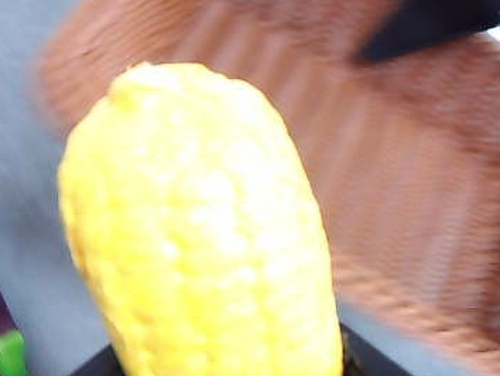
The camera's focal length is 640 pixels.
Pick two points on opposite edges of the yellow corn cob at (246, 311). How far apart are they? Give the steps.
True size ~ 3.4 cm
Endpoints: (117, 355), (331, 283)
Apparent size = sqrt((331 - 117)**2 + (355 - 283)**2) = 226 px
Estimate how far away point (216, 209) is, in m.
0.084
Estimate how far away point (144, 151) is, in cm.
8.5
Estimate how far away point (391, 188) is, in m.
0.399
